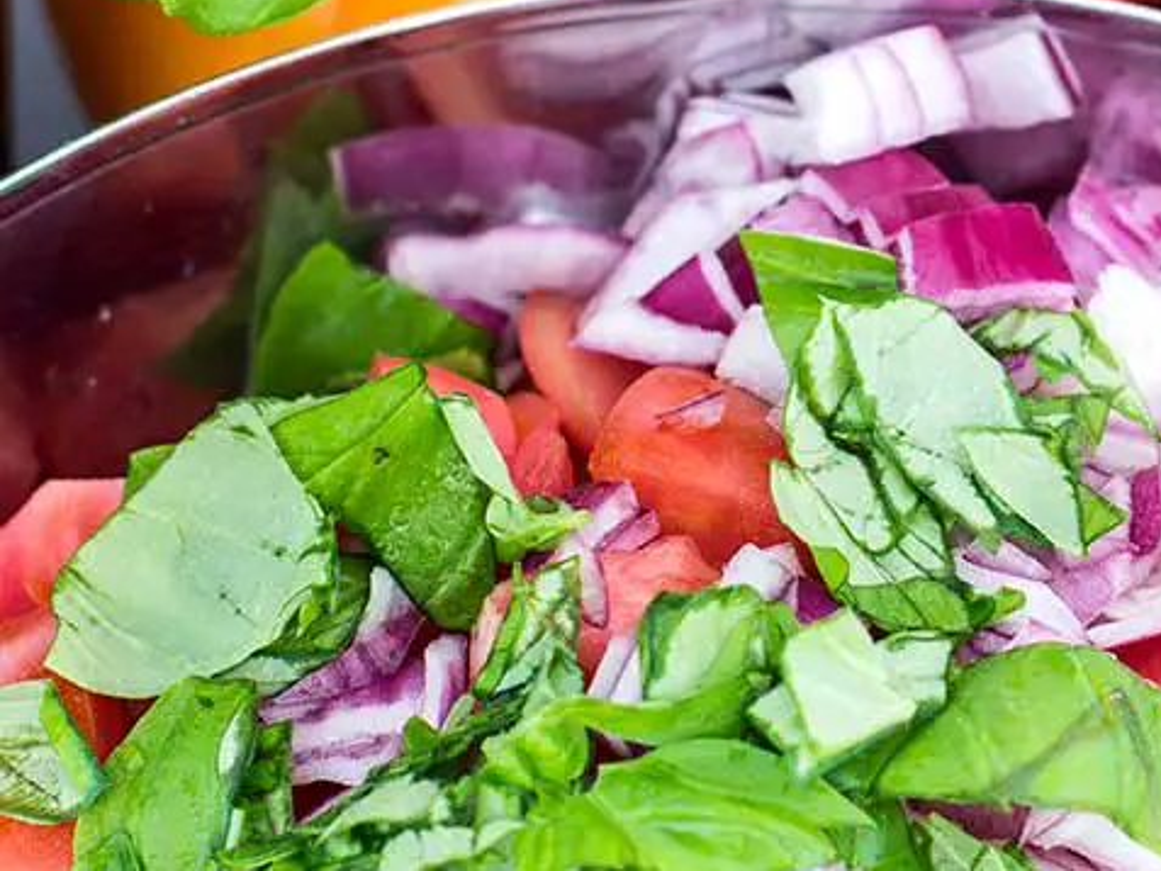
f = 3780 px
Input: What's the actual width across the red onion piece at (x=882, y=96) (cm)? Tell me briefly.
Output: Roughly 1.1 cm.
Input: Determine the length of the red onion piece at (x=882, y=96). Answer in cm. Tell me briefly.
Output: I'd say 1.8 cm.
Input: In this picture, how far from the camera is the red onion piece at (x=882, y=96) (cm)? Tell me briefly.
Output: I'd estimate 39.6 cm.
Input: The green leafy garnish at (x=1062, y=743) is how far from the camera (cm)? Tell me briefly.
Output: Somewhere near 33.8 cm.
